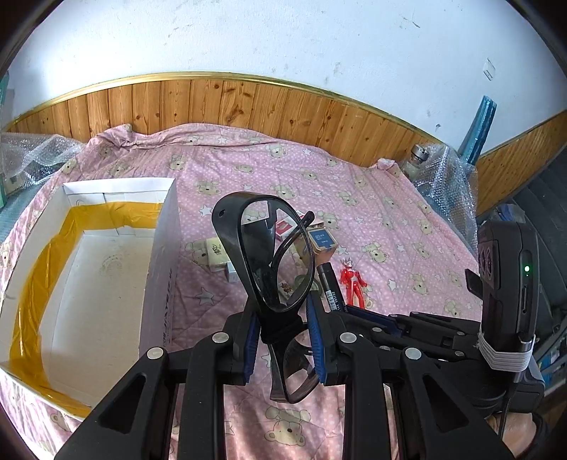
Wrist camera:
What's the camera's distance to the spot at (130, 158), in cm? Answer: The depth is 45.4 centimetres.
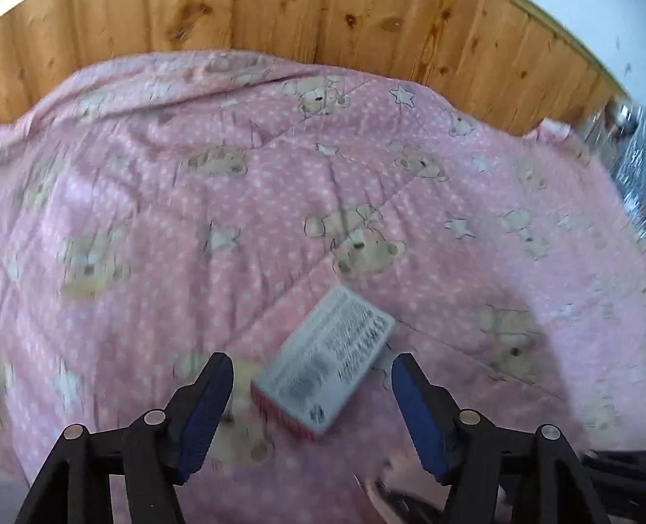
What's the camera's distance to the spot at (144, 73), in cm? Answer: The depth is 22.8 centimetres.
